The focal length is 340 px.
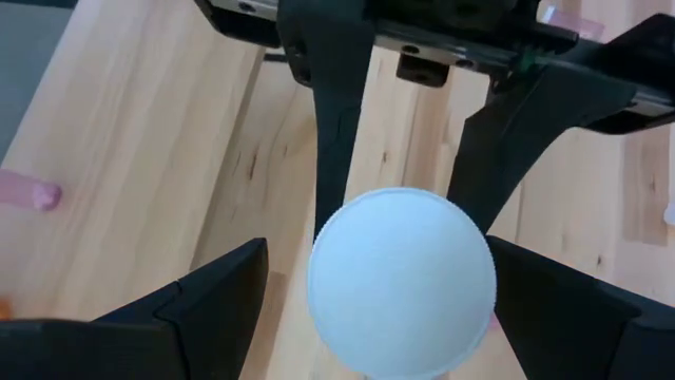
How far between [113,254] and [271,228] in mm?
166

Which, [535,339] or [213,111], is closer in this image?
[535,339]

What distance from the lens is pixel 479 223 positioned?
4.38 inches

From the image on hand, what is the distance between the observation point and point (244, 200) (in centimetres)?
40.2

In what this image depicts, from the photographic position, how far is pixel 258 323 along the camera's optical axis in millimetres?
362

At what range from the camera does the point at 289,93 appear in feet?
1.409

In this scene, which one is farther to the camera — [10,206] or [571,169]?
[571,169]

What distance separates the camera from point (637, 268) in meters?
0.319

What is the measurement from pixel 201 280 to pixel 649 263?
0.407 m

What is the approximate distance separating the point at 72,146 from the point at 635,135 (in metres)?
0.531

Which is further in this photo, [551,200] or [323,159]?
[551,200]

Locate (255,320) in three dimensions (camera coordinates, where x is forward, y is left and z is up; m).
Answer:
(0.096, 0.024, -0.036)

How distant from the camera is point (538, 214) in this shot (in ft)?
1.135

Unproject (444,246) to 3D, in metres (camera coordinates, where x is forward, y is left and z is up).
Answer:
(0.080, -0.024, -0.012)

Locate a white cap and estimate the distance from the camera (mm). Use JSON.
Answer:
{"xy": [403, 281], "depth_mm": 79}

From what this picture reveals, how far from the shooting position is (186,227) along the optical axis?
0.243m

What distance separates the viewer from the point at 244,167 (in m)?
0.413

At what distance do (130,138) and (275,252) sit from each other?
182 millimetres
